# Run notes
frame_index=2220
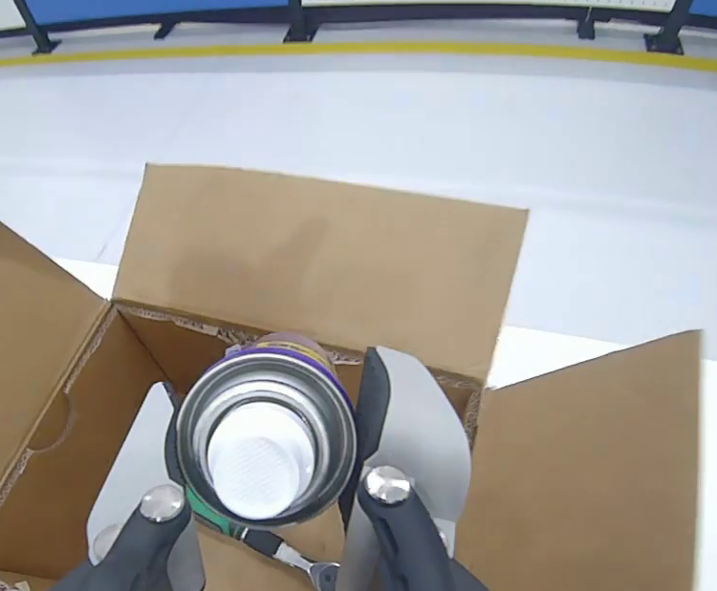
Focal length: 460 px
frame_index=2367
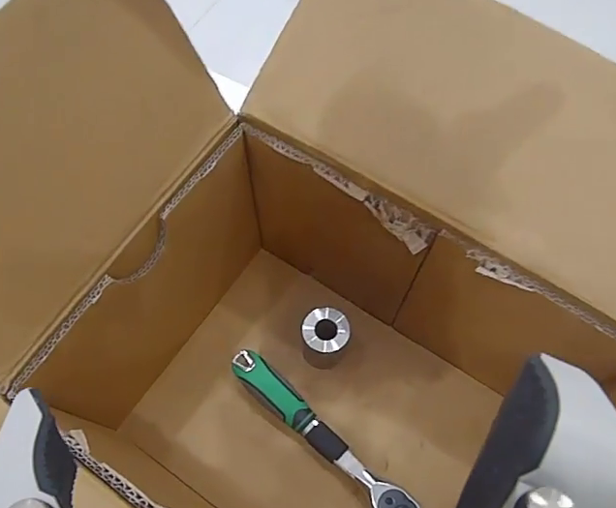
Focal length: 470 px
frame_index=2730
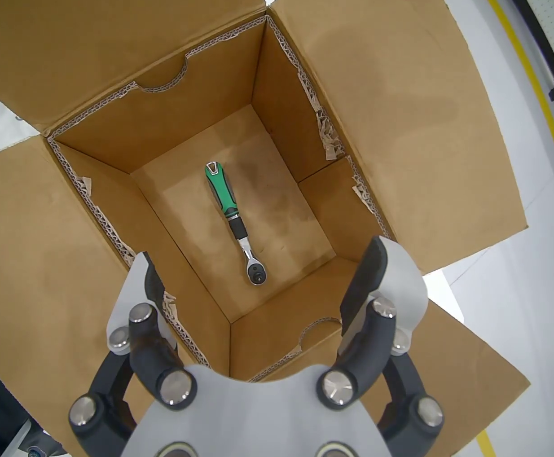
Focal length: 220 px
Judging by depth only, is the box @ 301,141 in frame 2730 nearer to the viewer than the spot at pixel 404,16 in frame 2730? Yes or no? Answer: No.
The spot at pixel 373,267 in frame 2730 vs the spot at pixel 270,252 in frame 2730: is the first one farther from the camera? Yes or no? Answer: No.
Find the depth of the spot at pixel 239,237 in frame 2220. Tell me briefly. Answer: I'd say 363 millimetres.
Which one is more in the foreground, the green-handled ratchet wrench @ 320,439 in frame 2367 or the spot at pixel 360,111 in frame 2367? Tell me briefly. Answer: The spot at pixel 360,111 in frame 2367.
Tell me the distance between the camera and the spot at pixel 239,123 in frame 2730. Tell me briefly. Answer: Its depth is about 345 millimetres.
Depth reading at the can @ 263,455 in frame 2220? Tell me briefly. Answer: That's 87 millimetres.
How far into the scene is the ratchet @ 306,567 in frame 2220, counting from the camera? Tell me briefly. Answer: About 364 millimetres from the camera.
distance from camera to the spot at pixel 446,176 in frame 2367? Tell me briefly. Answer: Looks like 296 millimetres.
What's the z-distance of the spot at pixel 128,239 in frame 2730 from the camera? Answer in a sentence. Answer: The camera is 203 millimetres from the spot at pixel 128,239 in frame 2730.
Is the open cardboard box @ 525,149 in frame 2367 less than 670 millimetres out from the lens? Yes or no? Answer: Yes.
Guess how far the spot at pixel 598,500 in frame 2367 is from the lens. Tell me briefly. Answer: Its depth is about 77 millimetres.
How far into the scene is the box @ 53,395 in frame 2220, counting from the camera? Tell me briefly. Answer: 315 millimetres.
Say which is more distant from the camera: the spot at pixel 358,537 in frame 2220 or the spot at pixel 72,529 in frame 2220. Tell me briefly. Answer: That would be the spot at pixel 72,529 in frame 2220.
